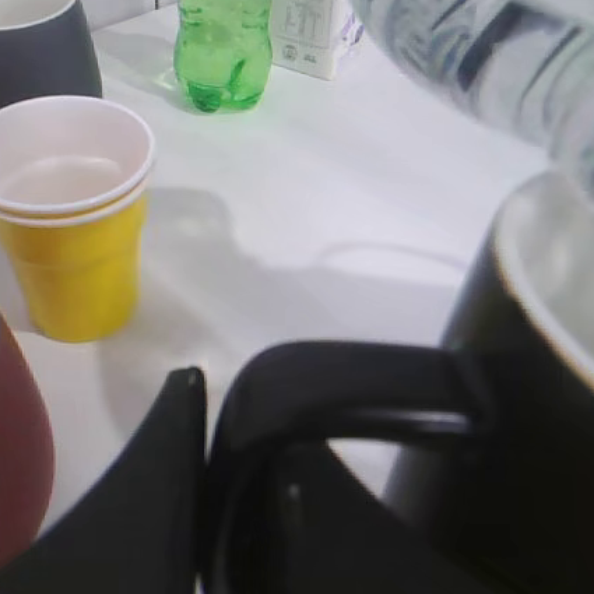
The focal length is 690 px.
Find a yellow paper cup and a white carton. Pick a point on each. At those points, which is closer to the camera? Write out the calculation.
Yellow paper cup: at (62, 218), depth ≈ 23.5 cm
White carton: at (306, 2), depth ≈ 44.2 cm
Compare the depths: 23.5 < 44.2
Closer to the camera: yellow paper cup
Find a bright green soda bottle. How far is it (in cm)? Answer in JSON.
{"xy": [222, 7], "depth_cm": 39.9}
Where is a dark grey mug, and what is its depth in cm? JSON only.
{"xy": [6, 55], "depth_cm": 34.5}
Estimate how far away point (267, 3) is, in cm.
41.5
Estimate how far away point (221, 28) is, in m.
0.408
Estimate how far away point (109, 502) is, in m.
0.077
